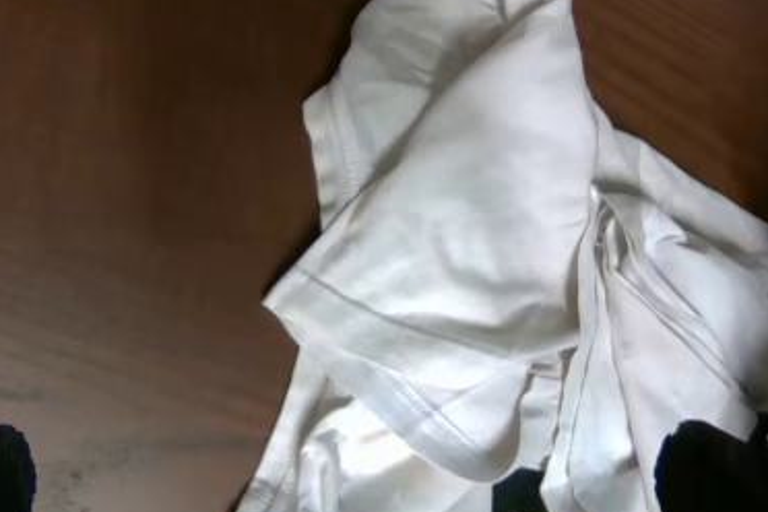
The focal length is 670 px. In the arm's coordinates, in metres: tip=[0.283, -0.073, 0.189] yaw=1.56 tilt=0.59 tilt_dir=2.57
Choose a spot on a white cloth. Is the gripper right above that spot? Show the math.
White cloth: at (537, 304)
Spot straight below the gripper: (185, 317)
Error right in the image ≈ 0.160 m
Error up in the image ≈ 0.005 m
Image right, in the arm's axes = (cos(yaw), sin(yaw)) = (cos(1.56), sin(1.56)) = (0.011, 1.000)
Image up, in the arm's axes = (-sin(yaw), cos(yaw)) = (-1.000, 0.011)
Move = error right · image right + error up · image up = 0.160 · (0.011, 1.000) + 0.005 · (-1.000, 0.011) = (-0.003, 0.160) m
Goal = tip + move = (0.283, -0.073) + (-0.003, 0.160) = (0.280, 0.087) m
Length of the move = √((-0.003)² + 0.160²) = 0.160 m
Lined up (within 0.02 m)? 0.160 ≥ 0.02, so no
